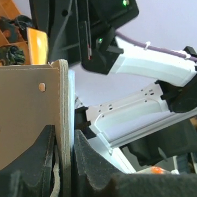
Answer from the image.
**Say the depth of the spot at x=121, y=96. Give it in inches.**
The z-distance from the camera to the spot at x=121, y=96 is 37.0 inches.

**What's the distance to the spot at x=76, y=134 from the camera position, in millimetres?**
From the viewpoint of this photo, the spot at x=76, y=134 is 125 millimetres away.

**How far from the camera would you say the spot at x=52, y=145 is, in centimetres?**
The depth of the spot at x=52, y=145 is 10.8 centimetres.

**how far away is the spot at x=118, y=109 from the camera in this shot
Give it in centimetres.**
From the viewpoint of this photo, the spot at x=118, y=109 is 59.2 centimetres away.

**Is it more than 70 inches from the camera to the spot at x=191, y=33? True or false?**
false

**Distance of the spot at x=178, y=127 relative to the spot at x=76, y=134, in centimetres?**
The straight-line distance between the spot at x=76, y=134 and the spot at x=178, y=127 is 283.1 centimetres.

